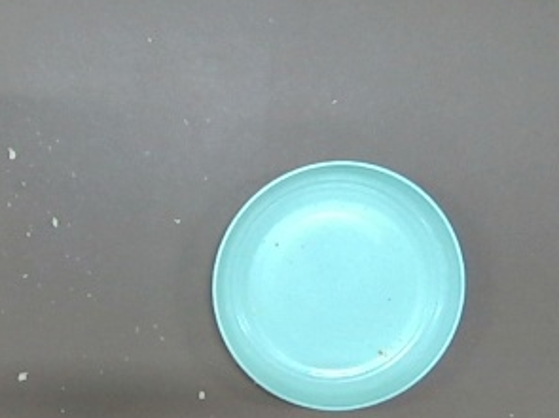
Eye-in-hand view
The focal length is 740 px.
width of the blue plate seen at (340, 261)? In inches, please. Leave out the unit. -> 7.8
